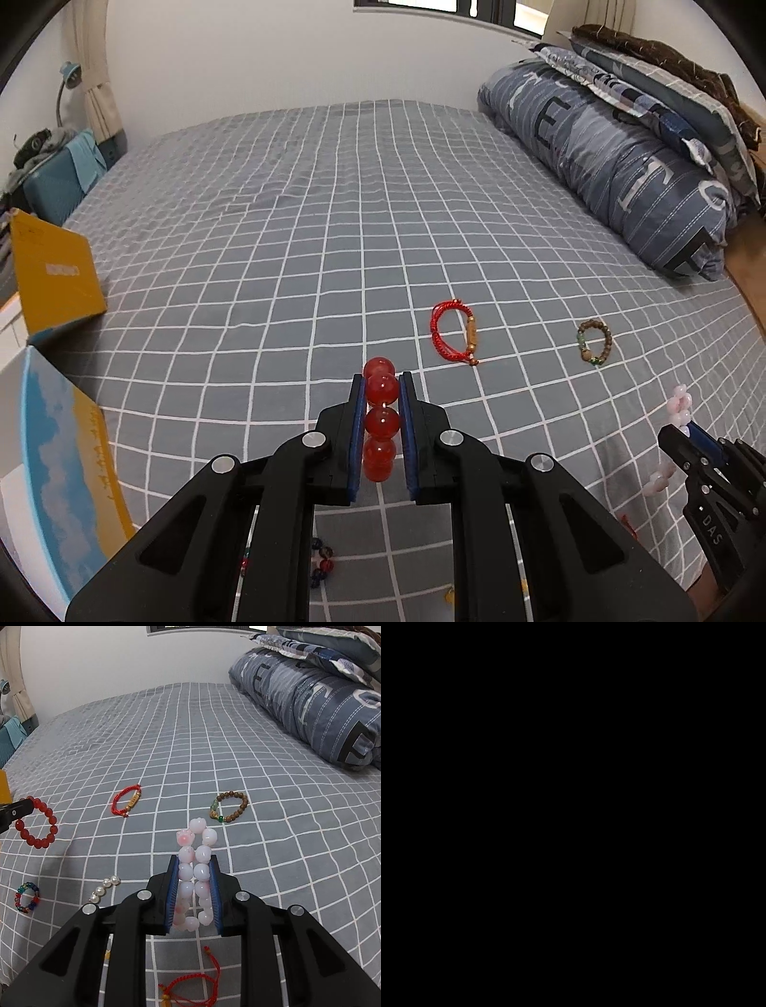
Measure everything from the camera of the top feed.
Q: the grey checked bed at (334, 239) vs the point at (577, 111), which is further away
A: the point at (577, 111)
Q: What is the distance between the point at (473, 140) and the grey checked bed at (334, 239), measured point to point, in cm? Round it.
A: approx 60 cm
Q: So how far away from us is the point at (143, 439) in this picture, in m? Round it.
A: Approximately 0.18 m.
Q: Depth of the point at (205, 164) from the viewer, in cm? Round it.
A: Somewhere near 61 cm.
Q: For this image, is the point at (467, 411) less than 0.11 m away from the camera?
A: No
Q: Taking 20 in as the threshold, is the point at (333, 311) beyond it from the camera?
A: No
